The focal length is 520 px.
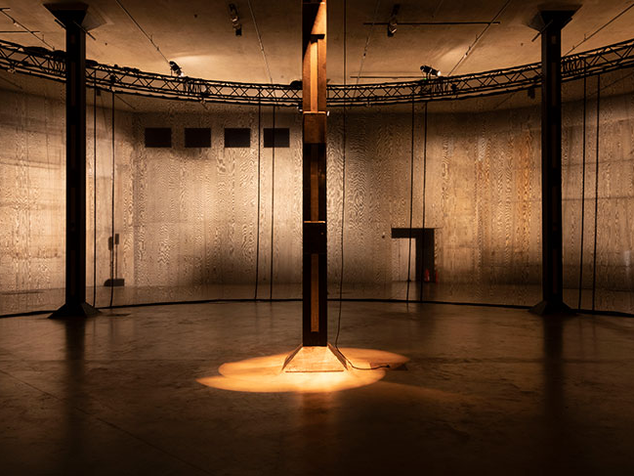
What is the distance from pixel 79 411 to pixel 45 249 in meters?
11.3

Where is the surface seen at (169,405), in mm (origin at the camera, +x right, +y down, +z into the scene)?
(-1240, 1405, 4356)

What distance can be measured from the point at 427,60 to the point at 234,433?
434 inches

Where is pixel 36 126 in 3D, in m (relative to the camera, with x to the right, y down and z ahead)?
(-7.67, -3.05, 14.16)

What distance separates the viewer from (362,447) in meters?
3.42

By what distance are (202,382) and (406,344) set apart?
299 centimetres

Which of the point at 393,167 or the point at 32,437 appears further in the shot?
the point at 393,167

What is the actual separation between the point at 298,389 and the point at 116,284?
39.5 feet

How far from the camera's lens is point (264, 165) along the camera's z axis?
16105mm

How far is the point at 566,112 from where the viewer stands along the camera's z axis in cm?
1497

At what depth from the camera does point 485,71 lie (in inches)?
511

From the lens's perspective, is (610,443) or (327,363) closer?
(610,443)

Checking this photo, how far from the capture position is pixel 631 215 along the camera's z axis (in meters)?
13.4

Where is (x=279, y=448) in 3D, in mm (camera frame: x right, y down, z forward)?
(-243, 1377, 3398)

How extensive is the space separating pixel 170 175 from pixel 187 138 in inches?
49.1

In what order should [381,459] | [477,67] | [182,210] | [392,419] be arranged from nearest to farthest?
1. [381,459]
2. [392,419]
3. [477,67]
4. [182,210]

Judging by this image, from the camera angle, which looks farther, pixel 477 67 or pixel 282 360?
pixel 477 67

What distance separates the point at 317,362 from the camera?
5453mm

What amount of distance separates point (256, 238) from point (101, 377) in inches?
423

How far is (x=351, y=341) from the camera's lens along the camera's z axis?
23.7 feet

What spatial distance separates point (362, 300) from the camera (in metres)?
11.7

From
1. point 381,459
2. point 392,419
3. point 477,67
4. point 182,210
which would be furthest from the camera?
point 182,210

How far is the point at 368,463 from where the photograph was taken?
316 cm
